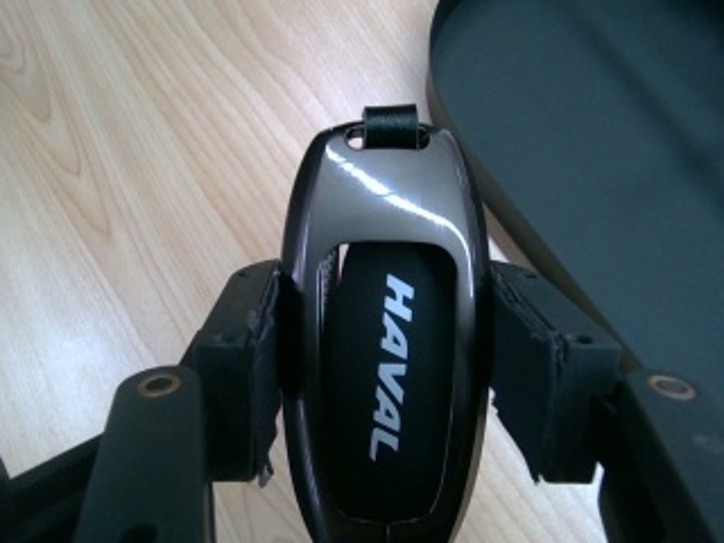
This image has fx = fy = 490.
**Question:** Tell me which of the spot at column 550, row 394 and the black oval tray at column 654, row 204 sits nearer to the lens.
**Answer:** The spot at column 550, row 394

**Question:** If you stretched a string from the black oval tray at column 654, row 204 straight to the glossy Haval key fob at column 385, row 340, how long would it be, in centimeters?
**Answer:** About 20.5 cm

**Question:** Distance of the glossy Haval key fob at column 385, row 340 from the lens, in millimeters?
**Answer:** About 82 mm

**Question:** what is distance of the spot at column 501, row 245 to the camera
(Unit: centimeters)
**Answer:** About 23.5 cm

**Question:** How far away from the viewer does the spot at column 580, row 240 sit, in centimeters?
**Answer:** About 23.3 cm

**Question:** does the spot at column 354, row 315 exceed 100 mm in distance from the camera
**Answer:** Nope

